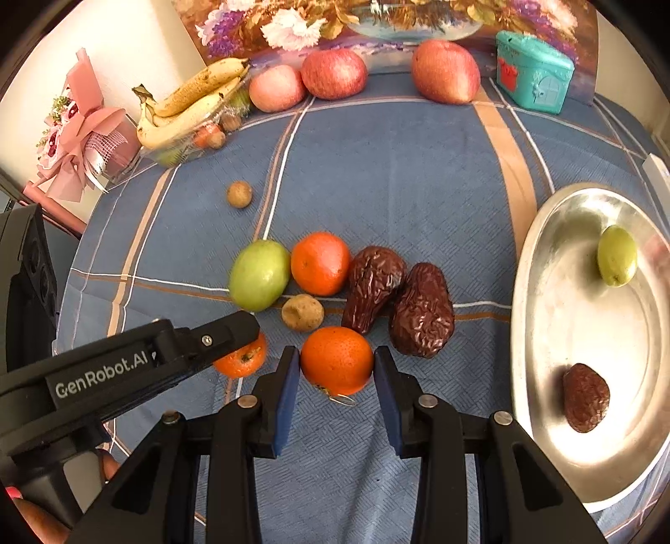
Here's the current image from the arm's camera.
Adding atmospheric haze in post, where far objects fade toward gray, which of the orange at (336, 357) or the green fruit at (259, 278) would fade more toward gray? the green fruit
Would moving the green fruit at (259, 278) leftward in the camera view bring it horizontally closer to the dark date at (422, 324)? no
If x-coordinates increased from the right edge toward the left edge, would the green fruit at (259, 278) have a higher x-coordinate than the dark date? yes
